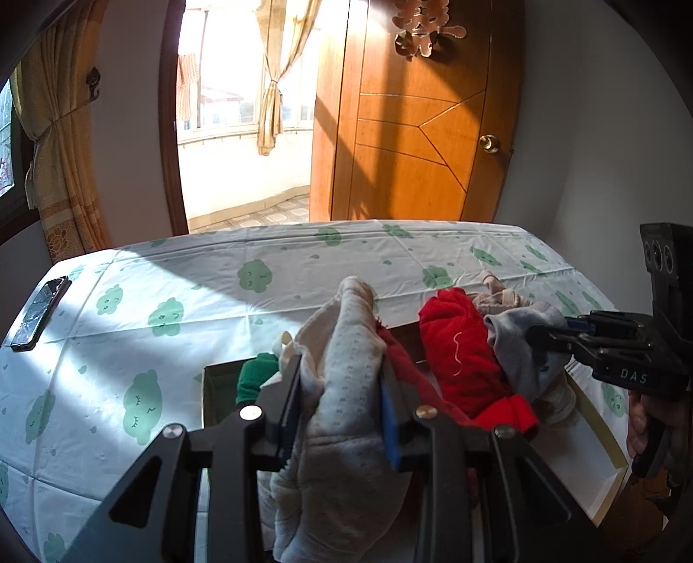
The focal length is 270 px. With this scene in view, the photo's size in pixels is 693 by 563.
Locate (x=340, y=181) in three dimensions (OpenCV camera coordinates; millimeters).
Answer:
(9, -561, 1205)

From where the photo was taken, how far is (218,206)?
234.5 cm

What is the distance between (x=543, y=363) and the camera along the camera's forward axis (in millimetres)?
150

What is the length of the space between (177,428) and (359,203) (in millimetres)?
1215

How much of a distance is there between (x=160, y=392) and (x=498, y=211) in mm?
1004

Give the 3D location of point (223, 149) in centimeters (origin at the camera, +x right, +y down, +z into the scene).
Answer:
(-109.6, -139.7, 206.0)

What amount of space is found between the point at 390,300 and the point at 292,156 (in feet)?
9.231

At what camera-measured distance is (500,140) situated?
0.620 m

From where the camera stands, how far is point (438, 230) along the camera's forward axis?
485mm

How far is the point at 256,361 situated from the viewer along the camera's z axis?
0.154m

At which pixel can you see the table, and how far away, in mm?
(182, 277), 297 mm

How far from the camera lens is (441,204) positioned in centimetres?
88.6

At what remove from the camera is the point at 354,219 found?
4.066 feet

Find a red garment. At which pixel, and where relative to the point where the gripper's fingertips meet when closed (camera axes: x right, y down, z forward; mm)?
[459, 355], offset (85, 7, 39)

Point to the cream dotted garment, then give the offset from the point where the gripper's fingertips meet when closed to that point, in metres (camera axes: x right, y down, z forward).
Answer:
(342, 373), offset (0.002, -0.007, -0.036)

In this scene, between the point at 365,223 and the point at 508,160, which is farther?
the point at 508,160

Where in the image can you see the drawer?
[607, 459]

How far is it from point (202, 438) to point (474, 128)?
97.8 centimetres

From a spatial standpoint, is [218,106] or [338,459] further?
[218,106]

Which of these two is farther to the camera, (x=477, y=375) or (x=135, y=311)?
(x=135, y=311)

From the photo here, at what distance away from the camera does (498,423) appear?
0.124 m
